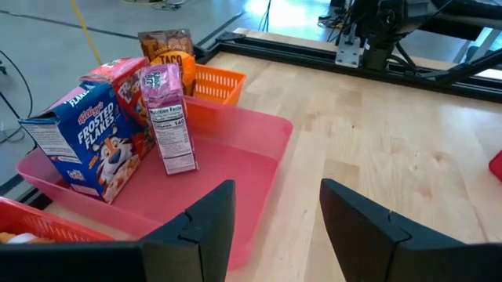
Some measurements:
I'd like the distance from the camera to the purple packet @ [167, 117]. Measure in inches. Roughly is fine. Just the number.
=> 10
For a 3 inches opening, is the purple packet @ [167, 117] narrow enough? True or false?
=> True
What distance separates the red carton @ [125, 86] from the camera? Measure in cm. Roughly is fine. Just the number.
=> 29
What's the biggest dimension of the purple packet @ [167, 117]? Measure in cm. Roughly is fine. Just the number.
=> 13
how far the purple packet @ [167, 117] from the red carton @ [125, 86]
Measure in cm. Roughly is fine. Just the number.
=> 8
